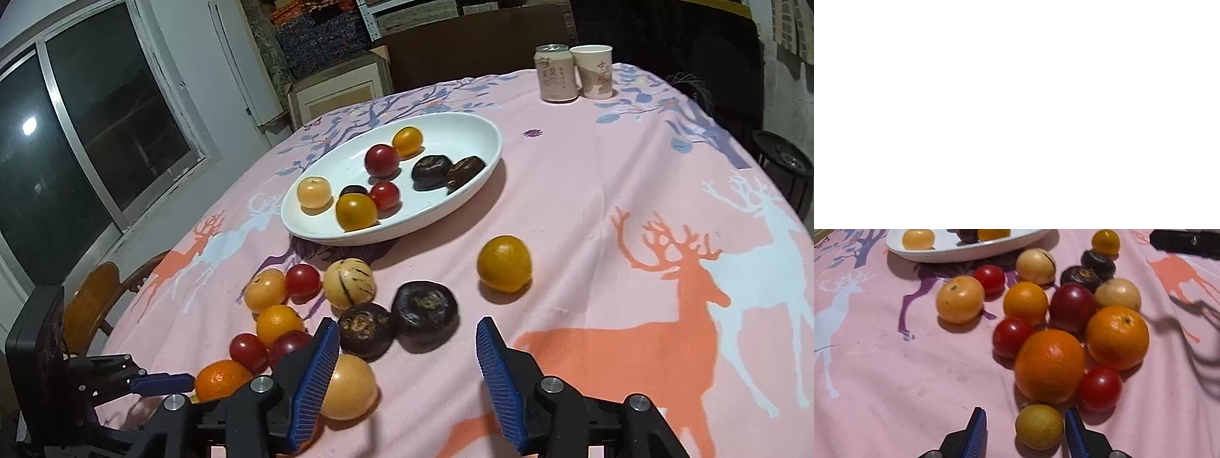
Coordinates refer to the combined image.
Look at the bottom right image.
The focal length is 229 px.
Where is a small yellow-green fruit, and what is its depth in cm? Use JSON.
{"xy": [1039, 427], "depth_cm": 11.2}
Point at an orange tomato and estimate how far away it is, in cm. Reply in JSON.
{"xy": [993, 229], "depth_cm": 22.4}
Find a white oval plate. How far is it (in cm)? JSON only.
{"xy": [924, 252], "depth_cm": 20.3}
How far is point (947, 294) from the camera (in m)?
0.172
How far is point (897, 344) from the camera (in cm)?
17.4
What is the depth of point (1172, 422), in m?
0.126
